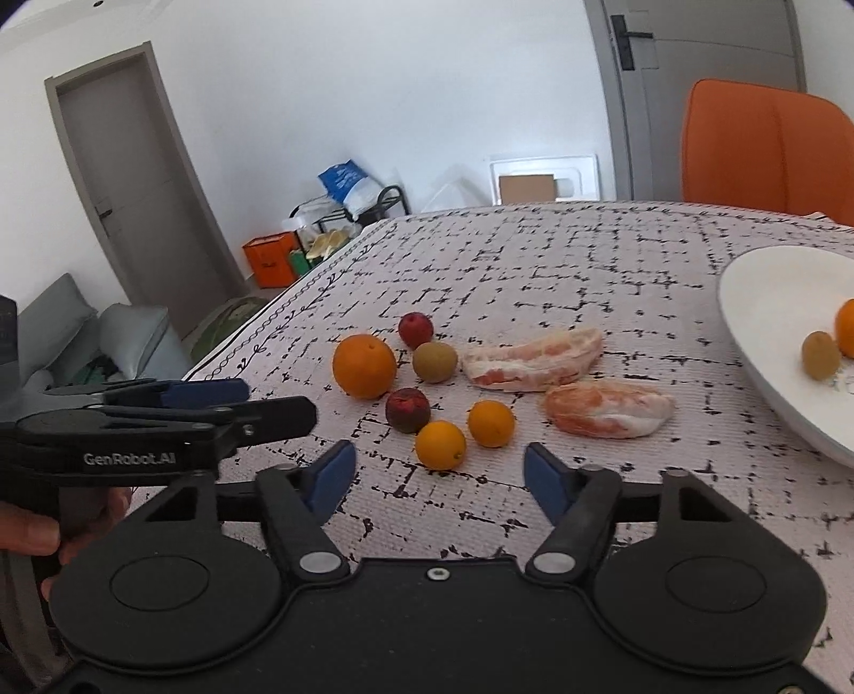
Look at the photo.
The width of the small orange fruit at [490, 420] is 0.9 inches.
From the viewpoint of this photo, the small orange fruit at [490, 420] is 7.6 inches away.
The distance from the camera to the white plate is 7.7 inches.
